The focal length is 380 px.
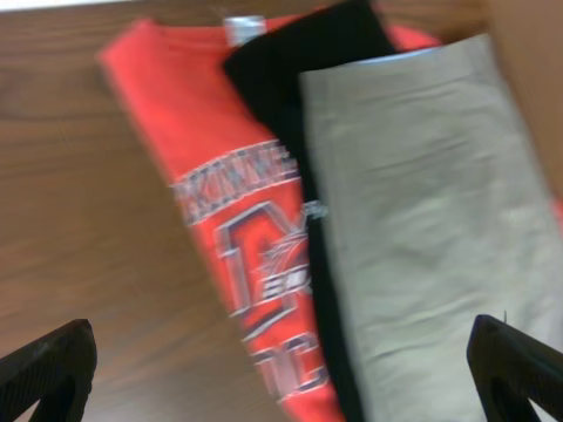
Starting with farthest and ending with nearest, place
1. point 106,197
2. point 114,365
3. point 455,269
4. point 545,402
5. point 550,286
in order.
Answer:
point 550,286 → point 455,269 → point 106,197 → point 114,365 → point 545,402

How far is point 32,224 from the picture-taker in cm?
31.8

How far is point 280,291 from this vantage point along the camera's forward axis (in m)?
0.346

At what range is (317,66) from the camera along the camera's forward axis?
36.6 cm

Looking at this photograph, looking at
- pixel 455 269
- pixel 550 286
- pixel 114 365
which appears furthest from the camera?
pixel 550 286

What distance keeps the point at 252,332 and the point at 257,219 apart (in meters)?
0.100

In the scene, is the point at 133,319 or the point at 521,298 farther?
the point at 521,298

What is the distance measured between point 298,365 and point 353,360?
5.0 centimetres

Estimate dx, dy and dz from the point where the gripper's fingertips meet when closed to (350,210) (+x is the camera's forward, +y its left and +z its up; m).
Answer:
(0.250, -0.063, 0.035)

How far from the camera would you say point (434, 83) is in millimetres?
386

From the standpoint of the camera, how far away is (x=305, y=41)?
0.368 m

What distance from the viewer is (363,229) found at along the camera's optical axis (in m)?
0.342

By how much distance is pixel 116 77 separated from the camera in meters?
0.339

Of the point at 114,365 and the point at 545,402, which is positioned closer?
the point at 545,402

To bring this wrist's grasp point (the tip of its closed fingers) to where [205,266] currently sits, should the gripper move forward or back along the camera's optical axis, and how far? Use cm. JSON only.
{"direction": "forward", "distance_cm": 24.7}

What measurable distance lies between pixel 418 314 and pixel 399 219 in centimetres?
8.7

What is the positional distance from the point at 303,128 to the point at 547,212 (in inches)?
10.38

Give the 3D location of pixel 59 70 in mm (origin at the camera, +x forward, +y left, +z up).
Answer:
(343, 203, 128)

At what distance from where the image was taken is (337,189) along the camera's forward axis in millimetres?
349

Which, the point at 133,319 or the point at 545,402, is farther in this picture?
the point at 133,319

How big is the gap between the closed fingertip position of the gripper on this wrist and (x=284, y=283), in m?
0.254

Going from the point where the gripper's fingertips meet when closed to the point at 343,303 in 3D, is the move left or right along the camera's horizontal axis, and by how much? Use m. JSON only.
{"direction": "right", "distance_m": 0.056}

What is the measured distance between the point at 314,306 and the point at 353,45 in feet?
0.847

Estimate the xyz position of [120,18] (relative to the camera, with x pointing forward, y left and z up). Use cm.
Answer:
(36.3, 15.6, 18.6)

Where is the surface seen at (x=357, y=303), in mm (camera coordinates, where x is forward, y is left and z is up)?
(332, -66, -80)

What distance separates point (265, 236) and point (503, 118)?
11.06 inches

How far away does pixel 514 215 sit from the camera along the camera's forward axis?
0.382 m
